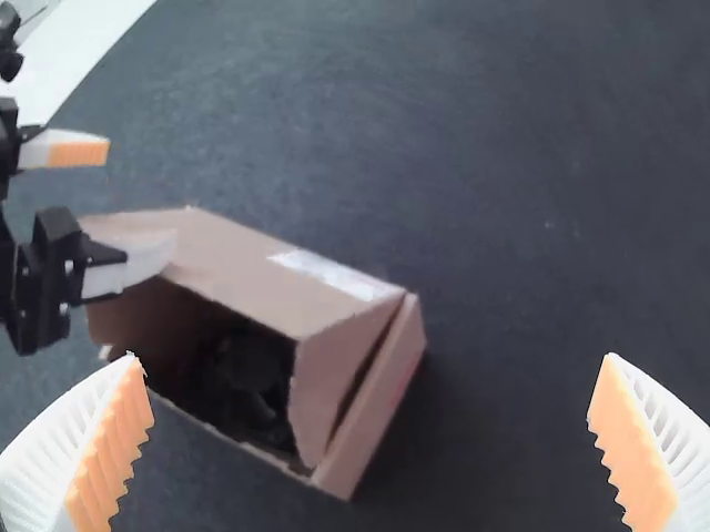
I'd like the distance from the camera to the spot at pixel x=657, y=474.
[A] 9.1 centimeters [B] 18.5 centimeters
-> A
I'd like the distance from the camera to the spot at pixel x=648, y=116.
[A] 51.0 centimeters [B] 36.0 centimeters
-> A
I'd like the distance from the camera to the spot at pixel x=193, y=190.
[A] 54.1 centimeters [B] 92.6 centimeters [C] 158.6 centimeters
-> A
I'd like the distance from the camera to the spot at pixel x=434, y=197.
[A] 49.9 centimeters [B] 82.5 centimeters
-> A
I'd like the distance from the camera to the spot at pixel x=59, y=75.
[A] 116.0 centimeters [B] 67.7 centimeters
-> B
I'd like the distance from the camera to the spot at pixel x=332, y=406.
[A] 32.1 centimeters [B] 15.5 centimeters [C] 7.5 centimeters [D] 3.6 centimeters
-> A
